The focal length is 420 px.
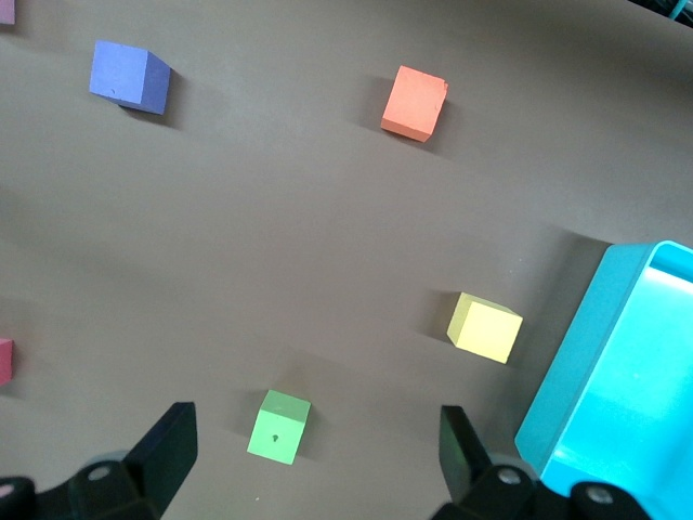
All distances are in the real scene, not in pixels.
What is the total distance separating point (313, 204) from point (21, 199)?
396 millimetres

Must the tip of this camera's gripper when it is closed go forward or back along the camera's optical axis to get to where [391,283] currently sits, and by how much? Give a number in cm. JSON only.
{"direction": "forward", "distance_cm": 39.4}

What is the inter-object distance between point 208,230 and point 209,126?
5.31 inches

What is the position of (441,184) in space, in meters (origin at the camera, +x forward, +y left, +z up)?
(0.541, -0.119, 0.099)

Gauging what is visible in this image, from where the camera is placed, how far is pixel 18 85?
543 millimetres

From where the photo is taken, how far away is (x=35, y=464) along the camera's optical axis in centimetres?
60.4

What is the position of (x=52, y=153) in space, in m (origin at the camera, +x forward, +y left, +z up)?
(0.551, 0.394, 0.144)

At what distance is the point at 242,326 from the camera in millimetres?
571

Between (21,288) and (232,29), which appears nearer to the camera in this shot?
(232,29)

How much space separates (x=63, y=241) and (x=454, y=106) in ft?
1.803

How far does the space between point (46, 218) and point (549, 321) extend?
692mm

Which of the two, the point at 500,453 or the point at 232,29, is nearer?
the point at 232,29

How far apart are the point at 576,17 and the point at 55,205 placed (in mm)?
715

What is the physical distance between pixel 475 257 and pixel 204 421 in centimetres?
44.0

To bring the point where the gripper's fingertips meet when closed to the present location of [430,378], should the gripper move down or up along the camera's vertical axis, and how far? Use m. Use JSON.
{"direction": "down", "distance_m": 0.100}

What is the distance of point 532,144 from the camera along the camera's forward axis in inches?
20.95

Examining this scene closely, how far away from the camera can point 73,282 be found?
571 mm

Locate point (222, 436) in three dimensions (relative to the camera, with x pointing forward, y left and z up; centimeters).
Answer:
(59.0, 17.9, -24.7)

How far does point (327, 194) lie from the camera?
1.794 feet

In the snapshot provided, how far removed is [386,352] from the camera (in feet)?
1.866

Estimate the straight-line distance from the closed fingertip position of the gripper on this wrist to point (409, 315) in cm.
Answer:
40.9

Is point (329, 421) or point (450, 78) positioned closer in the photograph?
point (450, 78)

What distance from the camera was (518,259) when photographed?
0.549m

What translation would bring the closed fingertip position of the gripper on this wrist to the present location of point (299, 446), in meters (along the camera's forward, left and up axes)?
(0.425, 0.059, -0.201)

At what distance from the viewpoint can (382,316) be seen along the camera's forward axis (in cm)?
56.3
